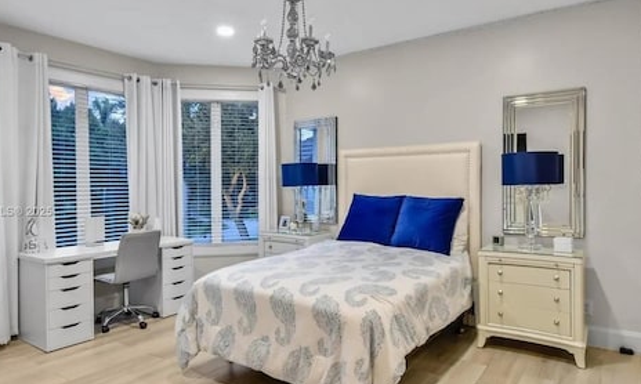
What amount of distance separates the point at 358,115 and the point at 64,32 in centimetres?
276

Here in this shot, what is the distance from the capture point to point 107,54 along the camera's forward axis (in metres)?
4.47

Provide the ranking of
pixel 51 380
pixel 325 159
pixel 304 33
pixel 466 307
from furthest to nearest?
pixel 325 159, pixel 304 33, pixel 466 307, pixel 51 380

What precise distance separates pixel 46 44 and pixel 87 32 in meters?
0.42

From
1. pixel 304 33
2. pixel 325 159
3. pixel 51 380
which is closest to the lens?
pixel 51 380

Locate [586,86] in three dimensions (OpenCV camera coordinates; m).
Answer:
(1.98, -0.78, 3.36)

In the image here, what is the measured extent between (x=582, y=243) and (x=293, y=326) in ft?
7.78

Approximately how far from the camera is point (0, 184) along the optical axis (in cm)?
345

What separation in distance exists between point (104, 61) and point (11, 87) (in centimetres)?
102

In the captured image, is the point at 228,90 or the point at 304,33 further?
the point at 228,90

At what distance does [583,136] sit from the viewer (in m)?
3.35

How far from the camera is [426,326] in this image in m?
2.59

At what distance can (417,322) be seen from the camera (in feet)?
8.16

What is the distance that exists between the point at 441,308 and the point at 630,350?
1.53m

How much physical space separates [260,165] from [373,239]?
1833 mm

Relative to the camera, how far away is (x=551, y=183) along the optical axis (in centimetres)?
314

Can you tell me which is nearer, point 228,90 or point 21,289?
point 21,289

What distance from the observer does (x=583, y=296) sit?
9.96ft

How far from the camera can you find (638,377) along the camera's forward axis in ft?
9.02

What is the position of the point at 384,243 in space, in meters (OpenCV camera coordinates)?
(0.55, 0.44, 3.76)

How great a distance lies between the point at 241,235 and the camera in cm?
517

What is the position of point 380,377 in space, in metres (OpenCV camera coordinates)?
(0.29, 0.89, 2.09)
